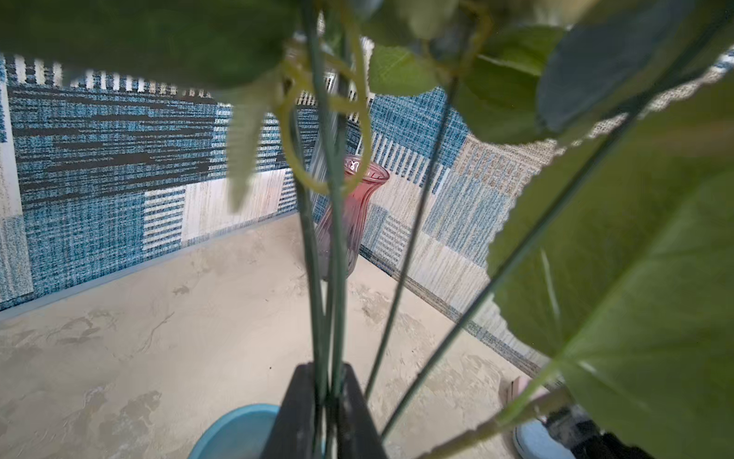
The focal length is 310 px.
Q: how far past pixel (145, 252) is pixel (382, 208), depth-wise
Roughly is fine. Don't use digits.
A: eleven inches
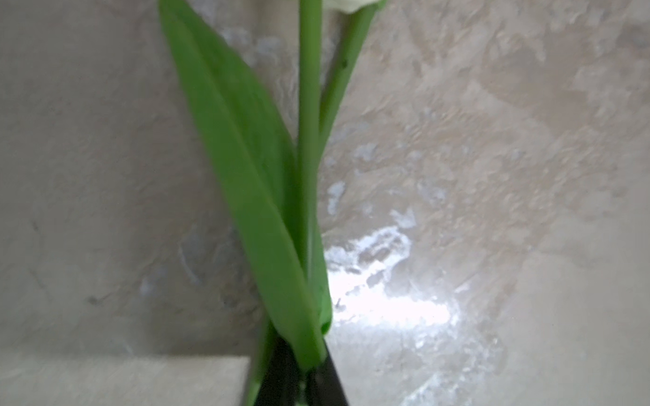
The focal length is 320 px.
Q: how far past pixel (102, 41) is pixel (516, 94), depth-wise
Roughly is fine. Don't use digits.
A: one inch
